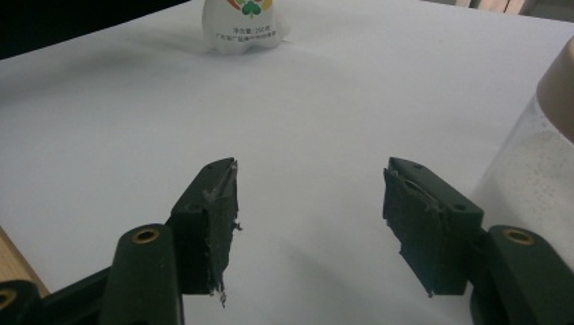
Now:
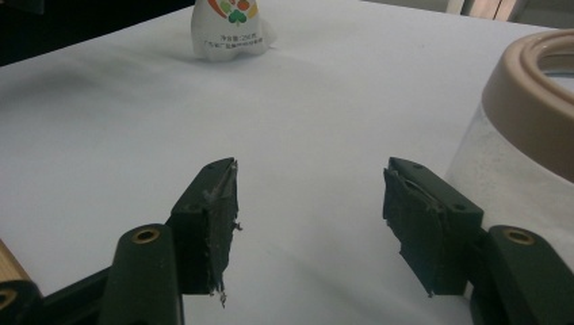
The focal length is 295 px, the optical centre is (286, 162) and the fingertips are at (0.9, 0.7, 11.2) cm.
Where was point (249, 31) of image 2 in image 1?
[263, 24]
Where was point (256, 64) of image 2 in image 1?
[268, 58]
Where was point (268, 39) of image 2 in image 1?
[281, 33]
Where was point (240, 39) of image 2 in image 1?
[253, 32]
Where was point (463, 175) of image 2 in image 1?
[510, 180]
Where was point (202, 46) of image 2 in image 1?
[213, 39]
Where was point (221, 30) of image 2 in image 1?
[234, 22]
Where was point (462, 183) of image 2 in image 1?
[508, 189]
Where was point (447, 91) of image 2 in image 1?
[469, 88]
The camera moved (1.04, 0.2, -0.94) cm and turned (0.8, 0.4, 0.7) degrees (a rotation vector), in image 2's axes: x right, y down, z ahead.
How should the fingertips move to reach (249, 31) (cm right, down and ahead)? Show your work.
Same point in image 1: (263, 24)
Lens distortion: small
Corrected for the turn = (263, 24) rotated by (-0.8, -0.4, -0.7) degrees = (259, 29)
Shift in x = 259 - 249 = 10 px
Pixels from centre = 259 - 286 = -27 px
Depth = (focal length * move right - pixels from centre * move ahead) / shift = (295 * 1.04 - (-27) * (-0.94)) / 10 = (306.8 - 25.38) / 10 = 281.42 / 10 = 28.1 cm
Right of the camera = (x - centre x) * depth / focal length = (249 - 286) * 28.1 / 295 = -3.5 cm
Down from the camera = (y - centre y) * depth / focal length = (31 - 162) * 28.1 / 295 = -12.5 cm
Offset = (right, down, depth) - fingertips = (-3.5, -12.5, 28.1) - (0.9, 0.7, 11.2) = (-4.4, -13.2, 16.9) cm
Between the fingers? no
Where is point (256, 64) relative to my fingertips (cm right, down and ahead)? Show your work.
Same point in image 1: (268, 58)
Lens distortion: small
Corrected for the turn = (268, 58) rotated by (-0.8, -0.4, -0.7) degrees = (265, 63)
Shift in x = 265 - 256 = 9 px, too small to triangulate
Depth: about 30.2 cm
Right of the camera = (x - centre x) * depth / focal length = (256 - 286) * 30.2 / 295 = -3.1 cm
Down from the camera = (y - centre y) * depth / focal length = (64 - 162) * 30.2 / 295 = -10.0 cm
Offset = (right, down, depth) - fingertips = (-3.1, -10.0, 30.2) - (0.9, 0.7, 11.2) = (-4.0, -10.7, 19.0) cm
Between the fingers? no
